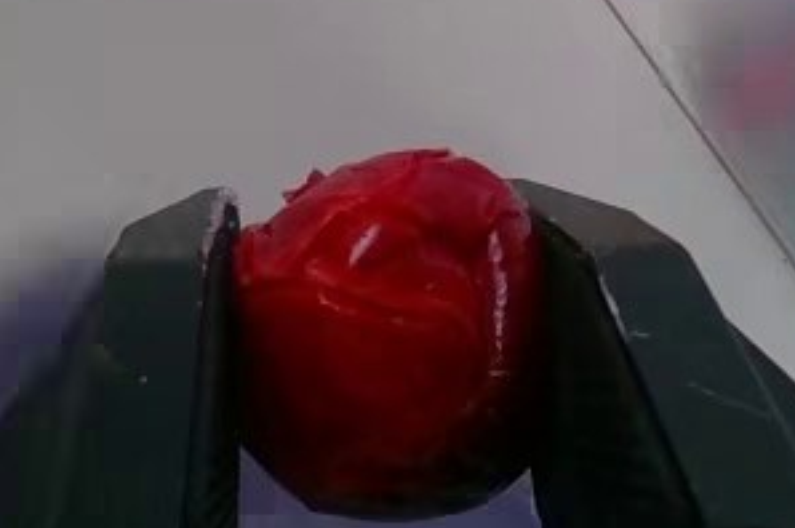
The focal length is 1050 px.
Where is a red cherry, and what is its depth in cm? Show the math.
Position in the image: (390, 292)
Opposite edges: (386, 156), (386, 513)
Size in pixels = 513 - 156 = 357 px
Physical size ~ 2.7 cm
Distance from the camera = focal length * physical size / size in pixels = 1050 * 2.7 / 357 = 7.9 cm
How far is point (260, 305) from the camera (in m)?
0.08
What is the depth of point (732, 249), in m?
0.28
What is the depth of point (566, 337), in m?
0.07
